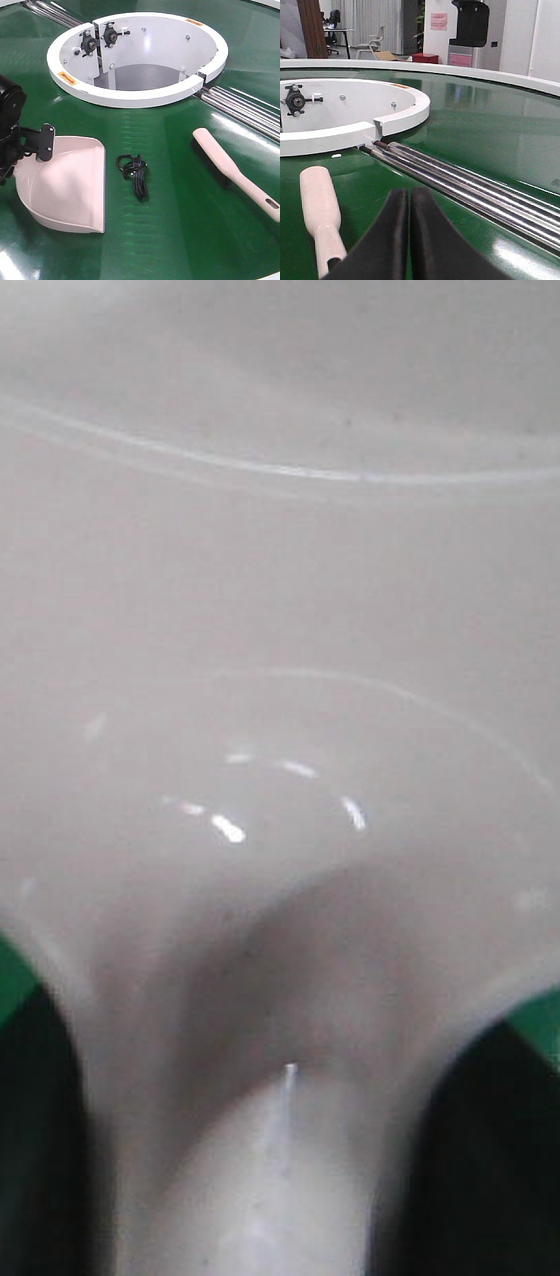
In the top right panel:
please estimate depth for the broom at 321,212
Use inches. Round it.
14
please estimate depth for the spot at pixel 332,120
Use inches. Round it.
45
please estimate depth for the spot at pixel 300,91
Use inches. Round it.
43
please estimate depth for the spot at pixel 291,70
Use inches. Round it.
62
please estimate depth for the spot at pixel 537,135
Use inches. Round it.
31
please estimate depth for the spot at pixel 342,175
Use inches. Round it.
22
